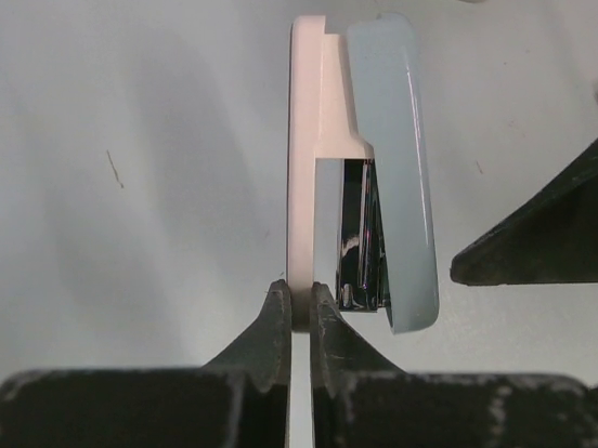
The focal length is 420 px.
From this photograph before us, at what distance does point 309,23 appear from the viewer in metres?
0.126

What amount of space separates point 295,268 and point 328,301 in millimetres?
20

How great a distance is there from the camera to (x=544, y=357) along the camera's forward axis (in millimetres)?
283

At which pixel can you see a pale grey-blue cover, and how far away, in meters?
[395,140], 0.128 meters

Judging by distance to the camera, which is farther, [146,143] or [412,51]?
[146,143]

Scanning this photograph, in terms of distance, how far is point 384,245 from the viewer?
137 millimetres

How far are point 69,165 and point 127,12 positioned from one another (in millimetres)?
104

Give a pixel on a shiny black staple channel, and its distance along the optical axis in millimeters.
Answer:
(360, 236), 140 millimeters

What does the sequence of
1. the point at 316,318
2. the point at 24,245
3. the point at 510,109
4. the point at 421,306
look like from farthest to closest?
the point at 510,109 → the point at 24,245 → the point at 421,306 → the point at 316,318

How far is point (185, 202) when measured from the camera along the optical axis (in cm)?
26.9

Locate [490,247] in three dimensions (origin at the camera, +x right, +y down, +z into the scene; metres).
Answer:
(0.073, 0.009, 0.159)

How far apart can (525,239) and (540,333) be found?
167 millimetres

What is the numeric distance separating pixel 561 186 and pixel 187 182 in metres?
0.204

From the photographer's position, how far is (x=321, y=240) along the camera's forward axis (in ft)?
0.906

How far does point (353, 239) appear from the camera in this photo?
0.463ft

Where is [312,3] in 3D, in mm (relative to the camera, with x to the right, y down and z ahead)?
(9, -146, 284)

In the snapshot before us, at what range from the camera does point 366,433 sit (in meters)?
0.031

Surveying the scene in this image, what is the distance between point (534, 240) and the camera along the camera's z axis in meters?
0.155

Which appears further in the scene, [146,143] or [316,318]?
[146,143]
